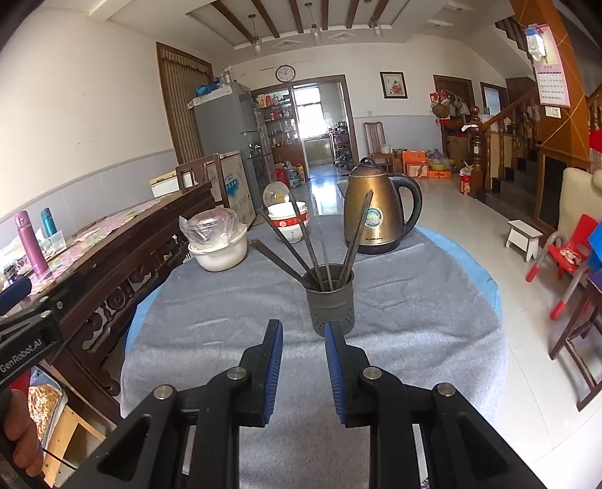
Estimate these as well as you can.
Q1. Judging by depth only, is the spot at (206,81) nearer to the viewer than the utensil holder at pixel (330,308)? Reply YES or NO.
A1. NO

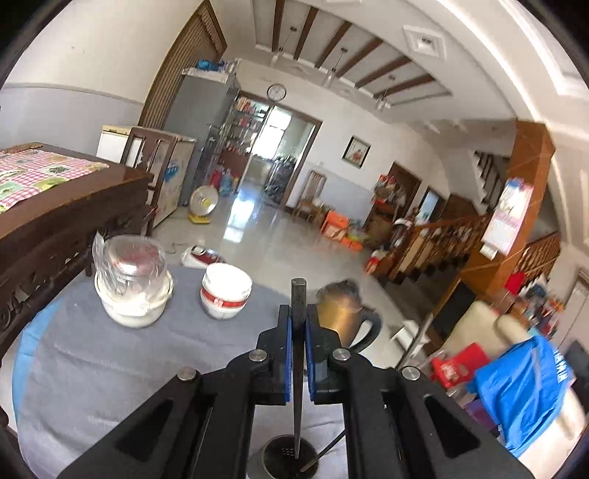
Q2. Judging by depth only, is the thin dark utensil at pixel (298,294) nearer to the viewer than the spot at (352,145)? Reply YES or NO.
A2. YES

